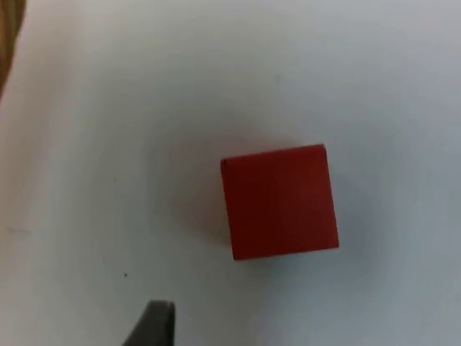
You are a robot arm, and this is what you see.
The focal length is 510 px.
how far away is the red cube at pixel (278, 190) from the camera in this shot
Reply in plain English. The camera is separated from the red cube at pixel (278, 190) by 22.5 cm.
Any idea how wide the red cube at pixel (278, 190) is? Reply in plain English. The red cube at pixel (278, 190) is approximately 4.5 cm in width.
